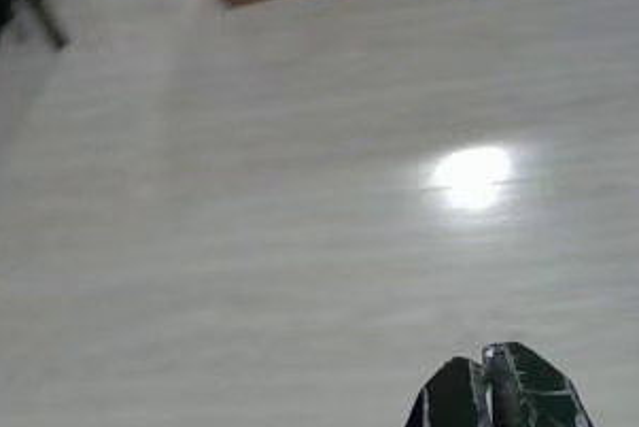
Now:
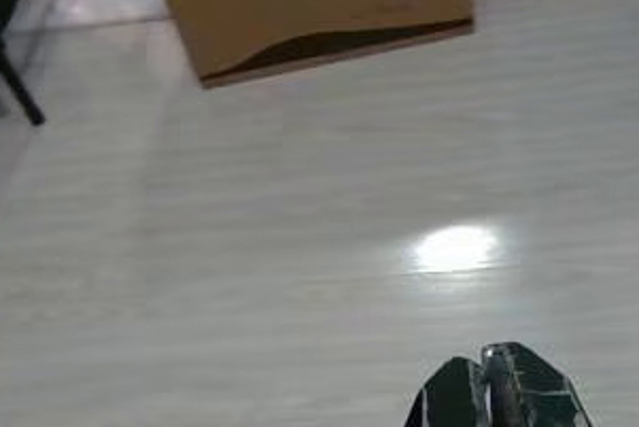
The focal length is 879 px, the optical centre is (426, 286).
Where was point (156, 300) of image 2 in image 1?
[188, 219]
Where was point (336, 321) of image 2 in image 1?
[369, 236]
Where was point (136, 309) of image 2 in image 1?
[169, 227]
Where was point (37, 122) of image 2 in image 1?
[60, 45]
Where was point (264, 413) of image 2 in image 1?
[300, 327]
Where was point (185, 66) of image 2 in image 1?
out of view
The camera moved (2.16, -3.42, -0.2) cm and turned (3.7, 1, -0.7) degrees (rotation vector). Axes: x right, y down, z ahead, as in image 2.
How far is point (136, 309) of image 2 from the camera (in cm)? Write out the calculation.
Match in image 1: (169, 227)
Lens distortion: small
Without the rotation = (169, 227) rotated by (-3.7, -1, 0.7) degrees = (153, 280)
Parallax in y = 280 − 309 = -29 px
Pixels from centre = 280 − 286 = -6 px
Depth = (focal length × move down − pixels from centre × move ahead) ÷ parallax = (879 × (-3.42) − (-6) × (-0.2)) ÷ (-29) = (-3006.18 − 1.2) ÷ (-29) = -3007.38 ÷ (-29) = 103.7 cm
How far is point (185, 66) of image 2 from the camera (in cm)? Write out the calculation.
Match in image 1: out of view, so can't triangulate
Estimated depth ≈ 130.7 cm
